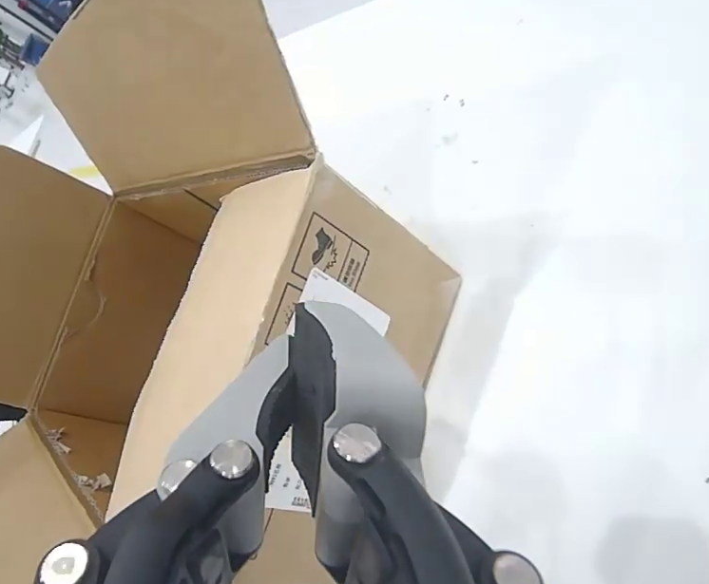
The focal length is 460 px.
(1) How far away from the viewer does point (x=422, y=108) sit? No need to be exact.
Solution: Around 44 centimetres
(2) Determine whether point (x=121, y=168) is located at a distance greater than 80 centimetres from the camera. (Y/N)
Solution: N
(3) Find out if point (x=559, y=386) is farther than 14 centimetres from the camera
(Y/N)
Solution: Y
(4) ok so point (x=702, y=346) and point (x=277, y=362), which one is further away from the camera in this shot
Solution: Point (x=702, y=346)
